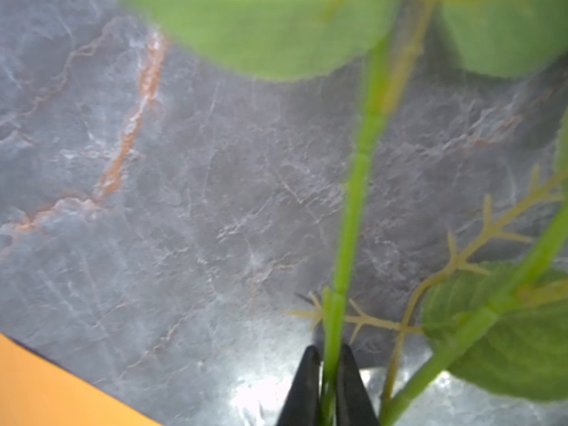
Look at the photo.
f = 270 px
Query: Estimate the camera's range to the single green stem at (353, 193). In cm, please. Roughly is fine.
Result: About 8 centimeters from the camera.
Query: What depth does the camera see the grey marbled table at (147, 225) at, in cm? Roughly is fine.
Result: Approximately 11 centimeters.
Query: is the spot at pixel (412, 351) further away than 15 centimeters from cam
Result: no
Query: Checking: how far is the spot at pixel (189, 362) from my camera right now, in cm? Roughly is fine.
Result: 12 centimeters, roughly.
